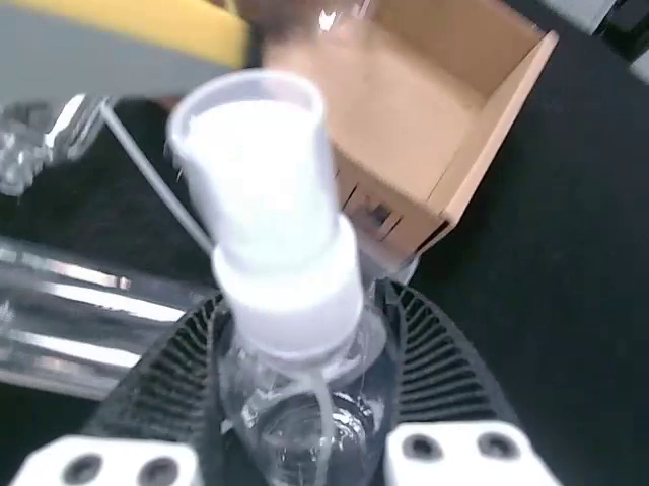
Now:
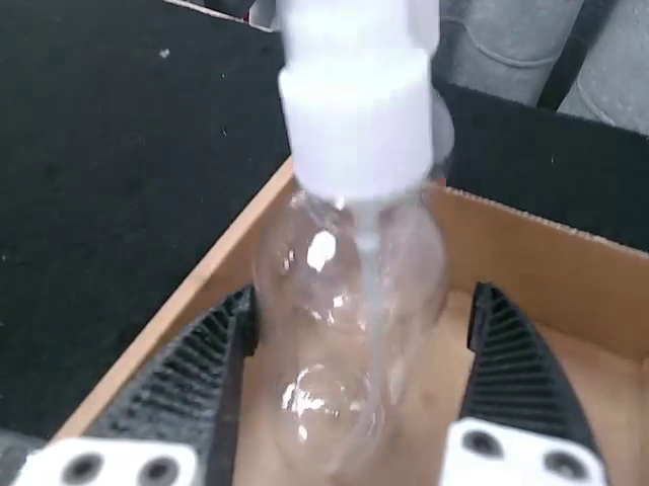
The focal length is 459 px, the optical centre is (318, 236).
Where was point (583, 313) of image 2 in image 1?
[459, 63]
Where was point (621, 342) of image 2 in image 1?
[474, 86]
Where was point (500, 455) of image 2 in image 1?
on the gripper
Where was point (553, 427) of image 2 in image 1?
on the gripper
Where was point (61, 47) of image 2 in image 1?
out of view
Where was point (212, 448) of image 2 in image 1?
on the gripper
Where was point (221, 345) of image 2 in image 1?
on the gripper
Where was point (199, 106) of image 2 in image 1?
out of view
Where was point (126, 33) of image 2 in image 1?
out of view
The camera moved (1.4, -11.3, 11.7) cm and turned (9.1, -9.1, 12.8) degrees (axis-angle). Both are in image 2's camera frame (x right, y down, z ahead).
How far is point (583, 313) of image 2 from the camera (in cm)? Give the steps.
Match in image 1: (459, 63)
Lens distortion: small
With the camera's turn undone = (459, 63) rotated by (-9.1, 9.1, -12.8) degrees = (498, 100)
Disparity in y = 100 - 313 = -213 px
Pixels from centre = 100 - 236 = -136 px
Depth = (focal length * move down - pixels from centre * move ahead) / disparity = (459 * (-11.3) - (-136) * 11.7) / (-213) = (-5186.7 - (-1591.2)) / (-213) = -3595.5 / (-213) = 16.9 cm
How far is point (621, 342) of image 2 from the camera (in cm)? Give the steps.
Match in image 1: (474, 86)
Lens distortion: small
With the camera's turn undone = (474, 86) rotated by (-9.1, 9.1, -12.8) degrees = (520, 117)
Disparity in y = 117 - 342 = -225 px
Pixels from centre = 117 - 236 = -119 px
Depth = (focal length * move down - pixels from centre * move ahead) / disparity = (459 * (-11.3) - (-119) * 11.7) / (-225) = (-5186.7 - (-1392.3)) / (-225) = -3794.4 / (-225) = 16.9 cm
